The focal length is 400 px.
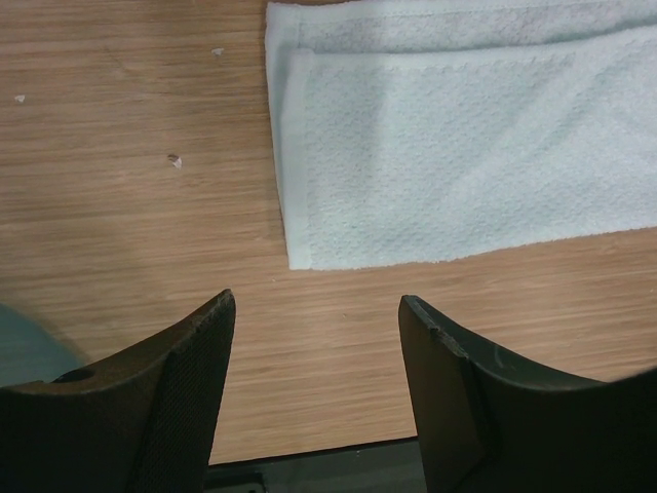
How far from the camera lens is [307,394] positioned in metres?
0.30

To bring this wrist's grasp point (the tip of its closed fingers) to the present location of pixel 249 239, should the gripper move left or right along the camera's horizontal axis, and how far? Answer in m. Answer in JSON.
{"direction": "left", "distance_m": 0.039}

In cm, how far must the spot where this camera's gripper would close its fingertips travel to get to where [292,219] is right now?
7.1

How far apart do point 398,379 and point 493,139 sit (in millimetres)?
186

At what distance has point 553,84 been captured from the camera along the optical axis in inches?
7.35

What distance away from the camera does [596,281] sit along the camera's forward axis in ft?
0.89

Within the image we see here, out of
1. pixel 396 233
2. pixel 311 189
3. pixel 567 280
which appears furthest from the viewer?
pixel 567 280

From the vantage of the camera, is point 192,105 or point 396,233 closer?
point 192,105

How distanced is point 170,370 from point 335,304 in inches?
6.69

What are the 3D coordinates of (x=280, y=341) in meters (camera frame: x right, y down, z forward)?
(-0.031, 0.060, 0.261)

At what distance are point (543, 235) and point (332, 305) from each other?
13.4cm

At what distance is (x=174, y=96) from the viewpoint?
168 mm

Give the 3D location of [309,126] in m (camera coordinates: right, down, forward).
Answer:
(-0.009, -0.056, 0.184)

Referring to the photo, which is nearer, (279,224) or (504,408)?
(504,408)

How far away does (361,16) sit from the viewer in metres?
0.16

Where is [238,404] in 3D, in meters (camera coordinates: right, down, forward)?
(-0.066, 0.113, 0.293)

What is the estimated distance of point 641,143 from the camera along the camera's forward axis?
0.695 feet

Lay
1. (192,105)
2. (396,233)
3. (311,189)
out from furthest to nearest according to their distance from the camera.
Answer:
(396,233) > (311,189) > (192,105)

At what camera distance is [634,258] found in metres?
0.26

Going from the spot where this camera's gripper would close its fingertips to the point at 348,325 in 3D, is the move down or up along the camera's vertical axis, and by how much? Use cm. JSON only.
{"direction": "down", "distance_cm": 3.1}

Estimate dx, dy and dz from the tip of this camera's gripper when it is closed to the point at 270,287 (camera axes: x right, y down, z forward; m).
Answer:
(-0.031, 0.004, 0.085)

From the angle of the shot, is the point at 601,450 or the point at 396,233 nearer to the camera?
the point at 601,450

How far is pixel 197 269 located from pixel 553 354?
0.891ft

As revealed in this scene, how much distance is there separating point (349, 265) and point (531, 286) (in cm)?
12.6

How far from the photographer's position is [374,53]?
16.9cm

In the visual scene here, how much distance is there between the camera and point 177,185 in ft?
0.63

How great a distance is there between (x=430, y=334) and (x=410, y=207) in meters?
0.12
